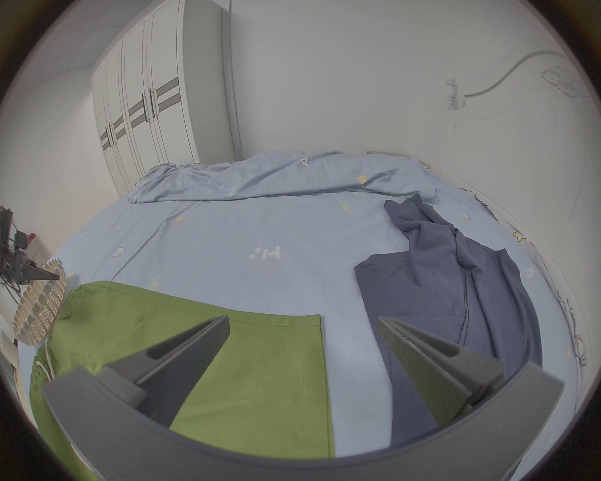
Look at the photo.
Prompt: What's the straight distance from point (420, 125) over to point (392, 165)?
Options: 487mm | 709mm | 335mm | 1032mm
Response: 1032mm

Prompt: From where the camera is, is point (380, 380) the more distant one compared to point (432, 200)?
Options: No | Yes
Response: No

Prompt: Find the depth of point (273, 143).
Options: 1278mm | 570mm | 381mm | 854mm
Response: 1278mm

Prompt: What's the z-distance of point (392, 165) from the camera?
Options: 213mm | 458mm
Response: 458mm

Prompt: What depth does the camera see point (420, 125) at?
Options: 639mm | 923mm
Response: 923mm

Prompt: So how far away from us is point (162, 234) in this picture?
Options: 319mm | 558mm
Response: 319mm

